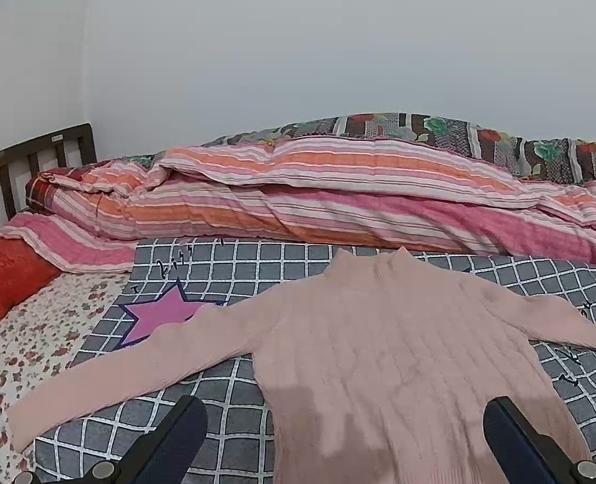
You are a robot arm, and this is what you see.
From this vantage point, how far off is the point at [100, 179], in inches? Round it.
About 29 in

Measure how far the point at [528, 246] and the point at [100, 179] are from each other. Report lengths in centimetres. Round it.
About 97 cm

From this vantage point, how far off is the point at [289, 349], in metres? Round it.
About 0.38 m

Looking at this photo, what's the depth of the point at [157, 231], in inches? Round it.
About 27 in

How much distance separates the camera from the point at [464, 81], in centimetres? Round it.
About 67 cm

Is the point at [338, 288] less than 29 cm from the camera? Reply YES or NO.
NO

